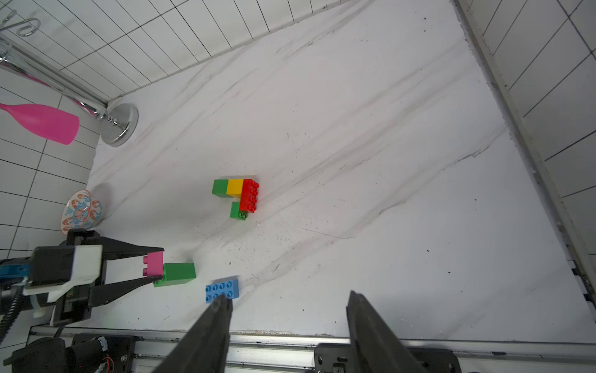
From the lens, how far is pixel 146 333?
45.2 centimetres

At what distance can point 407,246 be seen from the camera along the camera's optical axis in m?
0.346

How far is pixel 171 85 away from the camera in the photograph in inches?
27.02

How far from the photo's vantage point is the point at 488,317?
0.290 metres

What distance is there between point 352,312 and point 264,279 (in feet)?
1.124

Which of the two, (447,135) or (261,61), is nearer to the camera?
(447,135)

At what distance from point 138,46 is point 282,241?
0.670 meters

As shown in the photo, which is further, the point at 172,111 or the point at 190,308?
the point at 172,111

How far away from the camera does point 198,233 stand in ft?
1.588

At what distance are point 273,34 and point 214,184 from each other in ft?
1.448

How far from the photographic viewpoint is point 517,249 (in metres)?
0.302

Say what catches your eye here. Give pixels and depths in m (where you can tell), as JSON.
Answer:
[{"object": "loose green brick", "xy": [177, 274], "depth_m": 0.416}, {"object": "long red brick", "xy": [249, 195], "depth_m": 0.437}, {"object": "flat blue brick", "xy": [223, 288]}]

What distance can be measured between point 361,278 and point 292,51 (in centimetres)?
53.4

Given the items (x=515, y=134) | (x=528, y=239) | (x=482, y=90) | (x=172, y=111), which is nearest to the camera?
(x=528, y=239)

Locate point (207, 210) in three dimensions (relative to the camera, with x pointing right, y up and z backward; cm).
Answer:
(-19.5, -5.3, -49.5)

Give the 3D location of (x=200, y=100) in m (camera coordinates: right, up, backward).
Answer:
(-0.262, 0.236, -0.616)

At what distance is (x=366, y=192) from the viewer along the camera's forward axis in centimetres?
39.3

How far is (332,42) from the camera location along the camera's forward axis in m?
0.523
